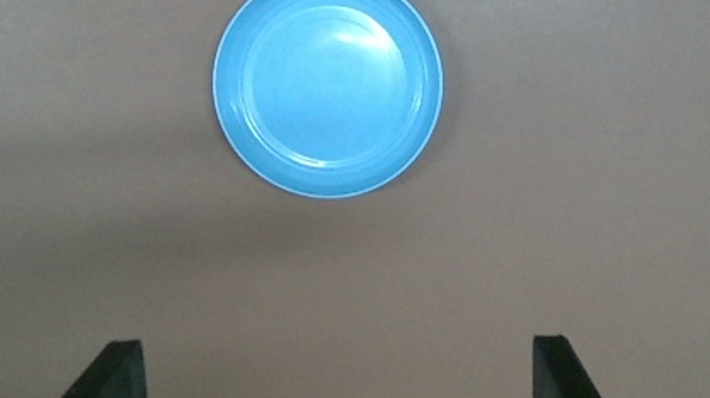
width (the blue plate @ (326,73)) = 196 millimetres
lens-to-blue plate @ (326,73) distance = 582 millimetres
